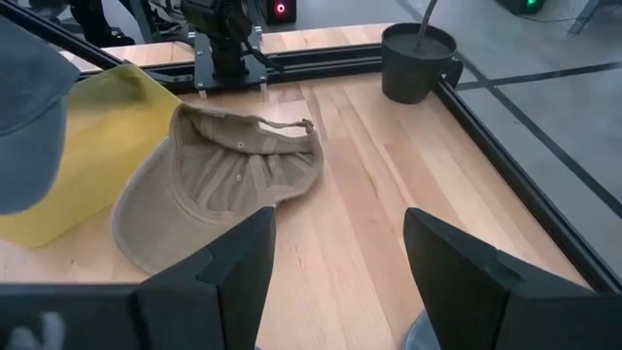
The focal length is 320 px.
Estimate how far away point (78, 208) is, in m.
0.37
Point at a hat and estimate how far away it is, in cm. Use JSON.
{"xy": [225, 168], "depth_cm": 44.2}
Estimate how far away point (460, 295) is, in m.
0.07
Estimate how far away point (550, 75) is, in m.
2.20
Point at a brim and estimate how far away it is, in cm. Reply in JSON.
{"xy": [160, 233], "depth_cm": 36.4}
